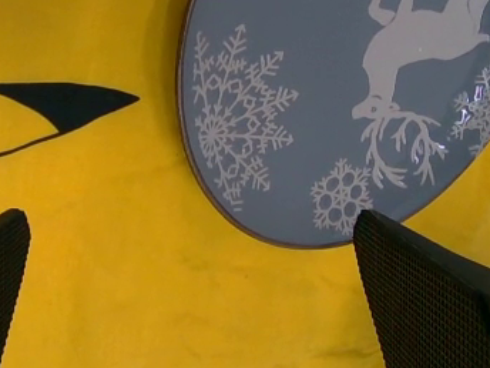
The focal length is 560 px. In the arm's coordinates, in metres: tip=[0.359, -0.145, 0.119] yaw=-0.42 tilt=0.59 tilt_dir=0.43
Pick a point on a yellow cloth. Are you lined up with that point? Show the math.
Yellow cloth: pixel (161, 321)
Spot straight below the gripper: (93, 103)
Offset right in the picture: about 0.029 m
Offset up in the picture: about -0.133 m
Picture right, in the arm's axes = (cos(yaw), sin(yaw)) = (cos(-0.42), sin(-0.42)) = (0.913, -0.408)
Picture up, in the arm's axes = (-sin(yaw), cos(yaw)) = (0.408, 0.913)
Move = offset right * picture right + offset up * picture up = 0.029 * (0.913, -0.408) + (-0.133) * (0.408, 0.913) = (-0.028, -0.133) m
Goal = tip + move = (0.359, -0.145) + (-0.028, -0.133) = (0.331, -0.278) m
Length of the move = sqrt((-0.028)^2 + (-0.133)^2) = 0.136 m
Lined up (within 0.02 m)? 0.136 >= 0.02, so no
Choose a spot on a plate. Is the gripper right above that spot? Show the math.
Plate: pixel (369, 7)
Spot straight below the gripper: (93, 103)
Offset right in the picture: about 0.133 m
Offset up in the picture: about 0.030 m
Picture right, in the arm's axes = (cos(yaw), sin(yaw)) = (cos(-0.42), sin(-0.42)) = (0.913, -0.408)
Picture up, in the arm's axes = (-sin(yaw), cos(yaw)) = (0.408, 0.913)
Move = offset right * picture right + offset up * picture up = 0.133 * (0.913, -0.408) + 0.030 * (0.408, 0.913) = (0.134, -0.027) m
Goal = tip + move = (0.359, -0.145) + (0.134, -0.027) = (0.493, -0.172) m
Length of the move = sqrt(0.134^2 + (-0.027)^2) = 0.137 m
Lined up (within 0.02 m)? 0.137 >= 0.02, so no
